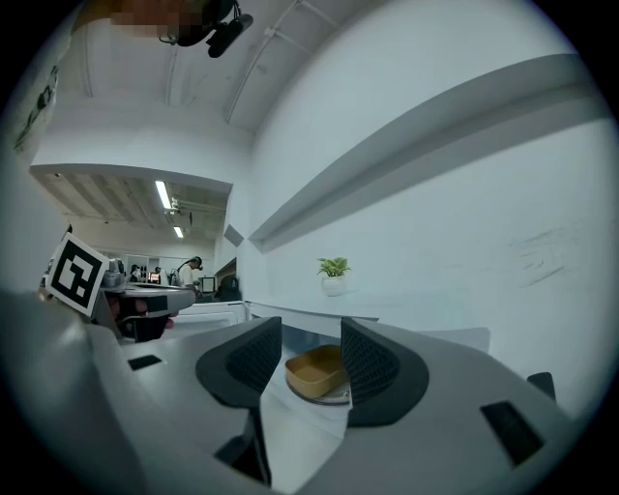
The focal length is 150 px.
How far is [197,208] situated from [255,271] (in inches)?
119.92

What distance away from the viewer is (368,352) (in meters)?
0.071

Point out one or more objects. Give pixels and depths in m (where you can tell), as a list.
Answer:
- container [314, 372]: 0.292 m
- round plate [338, 393]

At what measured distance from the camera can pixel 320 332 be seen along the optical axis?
18.7 cm

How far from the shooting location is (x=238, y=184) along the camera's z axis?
1.482 meters

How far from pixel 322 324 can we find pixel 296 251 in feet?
2.592

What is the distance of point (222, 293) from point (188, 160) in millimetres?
1527

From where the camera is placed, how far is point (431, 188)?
0.374 meters

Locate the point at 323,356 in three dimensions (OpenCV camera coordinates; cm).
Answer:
(4.5, 31.6, 35.3)

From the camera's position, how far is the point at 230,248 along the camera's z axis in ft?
7.993

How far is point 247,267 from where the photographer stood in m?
1.324

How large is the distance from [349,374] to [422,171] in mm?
592

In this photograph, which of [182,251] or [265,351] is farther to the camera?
[182,251]

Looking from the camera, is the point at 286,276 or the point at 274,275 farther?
the point at 274,275

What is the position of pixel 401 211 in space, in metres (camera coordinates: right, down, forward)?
(0.335, -0.119, 0.459)

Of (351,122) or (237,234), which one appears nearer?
(351,122)

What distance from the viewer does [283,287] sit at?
1072 mm

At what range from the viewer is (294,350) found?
1.370 feet
